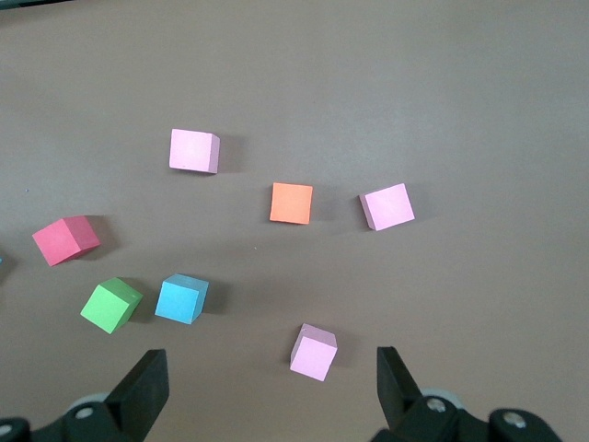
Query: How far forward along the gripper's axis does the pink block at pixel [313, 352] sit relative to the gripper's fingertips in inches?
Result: 15.3 inches
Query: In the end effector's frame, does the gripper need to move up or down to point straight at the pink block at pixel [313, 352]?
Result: down
